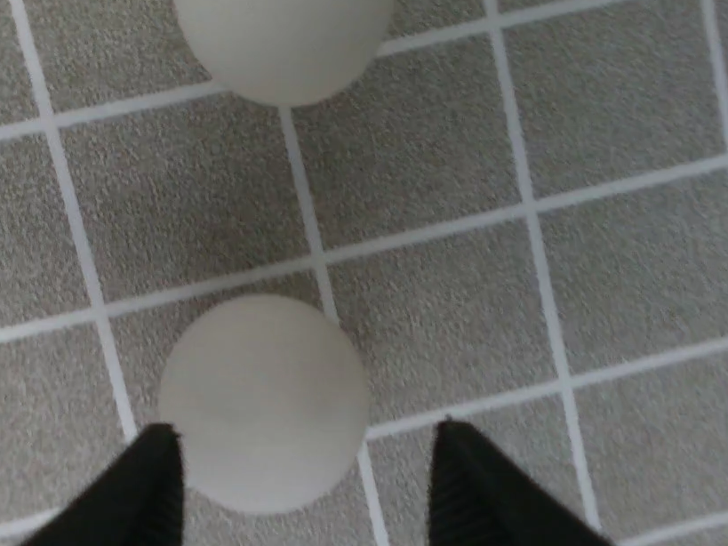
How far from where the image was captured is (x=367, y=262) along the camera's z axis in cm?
17.2

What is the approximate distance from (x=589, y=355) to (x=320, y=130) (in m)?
0.077

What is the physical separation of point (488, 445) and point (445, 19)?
0.100 metres

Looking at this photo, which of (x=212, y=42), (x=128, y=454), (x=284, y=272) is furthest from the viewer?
(x=284, y=272)

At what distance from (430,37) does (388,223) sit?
40mm

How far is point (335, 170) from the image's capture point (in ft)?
0.557

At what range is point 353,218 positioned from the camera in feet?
0.562

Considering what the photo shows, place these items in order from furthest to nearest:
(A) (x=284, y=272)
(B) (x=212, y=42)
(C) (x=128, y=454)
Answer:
(A) (x=284, y=272)
(B) (x=212, y=42)
(C) (x=128, y=454)

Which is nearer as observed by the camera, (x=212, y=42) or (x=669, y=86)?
(x=212, y=42)

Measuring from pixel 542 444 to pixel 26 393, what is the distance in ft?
0.367

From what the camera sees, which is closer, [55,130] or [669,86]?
[55,130]

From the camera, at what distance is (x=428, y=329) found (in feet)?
0.575

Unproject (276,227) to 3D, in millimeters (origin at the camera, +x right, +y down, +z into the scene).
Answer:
(-19, -10, 168)

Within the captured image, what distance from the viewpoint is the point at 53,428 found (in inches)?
6.41

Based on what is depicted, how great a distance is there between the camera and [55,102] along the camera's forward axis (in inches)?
6.25

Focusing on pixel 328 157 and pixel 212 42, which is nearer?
pixel 212 42

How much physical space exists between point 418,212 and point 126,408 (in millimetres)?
75

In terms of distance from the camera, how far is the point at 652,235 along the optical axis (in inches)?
7.21

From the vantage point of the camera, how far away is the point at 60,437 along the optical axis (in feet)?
0.535

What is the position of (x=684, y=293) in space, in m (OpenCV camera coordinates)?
(0.070, 0.005, 0.185)

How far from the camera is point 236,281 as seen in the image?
0.168 m

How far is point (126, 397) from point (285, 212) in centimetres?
5.1

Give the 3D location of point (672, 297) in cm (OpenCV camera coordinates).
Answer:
(6.8, 0.5, 18.5)
